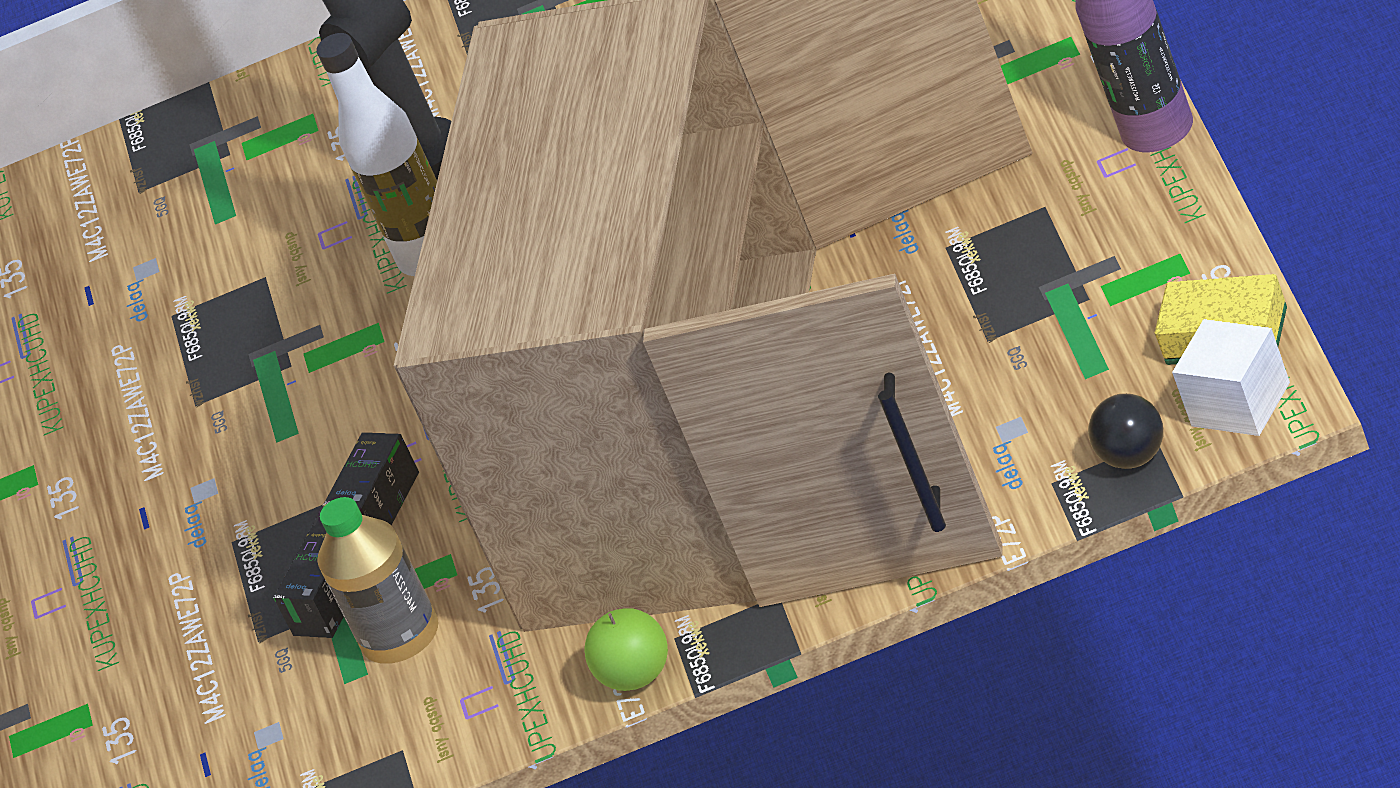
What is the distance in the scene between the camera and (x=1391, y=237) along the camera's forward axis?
18.271ft

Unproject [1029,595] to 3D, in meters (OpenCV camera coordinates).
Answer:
(0.308, 0.188, 5.367)

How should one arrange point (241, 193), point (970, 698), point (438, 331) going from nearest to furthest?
point (438, 331) < point (241, 193) < point (970, 698)

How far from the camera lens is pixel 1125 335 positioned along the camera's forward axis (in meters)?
4.45

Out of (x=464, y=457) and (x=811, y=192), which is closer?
(x=464, y=457)

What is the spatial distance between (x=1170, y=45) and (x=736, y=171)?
1.46 m

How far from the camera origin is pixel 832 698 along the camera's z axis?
5.35 m

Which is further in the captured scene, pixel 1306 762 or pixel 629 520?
pixel 1306 762

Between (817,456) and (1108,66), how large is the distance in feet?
1.60

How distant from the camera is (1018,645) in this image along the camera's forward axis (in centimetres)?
532.4

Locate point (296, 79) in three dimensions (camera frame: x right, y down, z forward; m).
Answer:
(-0.353, -0.275, 5.034)

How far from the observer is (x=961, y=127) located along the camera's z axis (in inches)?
181.30

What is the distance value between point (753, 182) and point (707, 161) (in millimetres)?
48

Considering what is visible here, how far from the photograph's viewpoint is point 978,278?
4.55 m

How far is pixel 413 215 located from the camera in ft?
15.54

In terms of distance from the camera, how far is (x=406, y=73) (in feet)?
15.73

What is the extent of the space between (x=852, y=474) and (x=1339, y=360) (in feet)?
4.29
